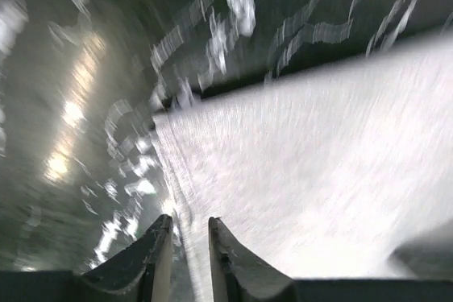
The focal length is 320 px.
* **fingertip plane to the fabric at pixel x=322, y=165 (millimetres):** 93
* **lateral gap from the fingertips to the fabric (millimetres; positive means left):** -104
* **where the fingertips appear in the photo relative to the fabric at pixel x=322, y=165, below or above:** below
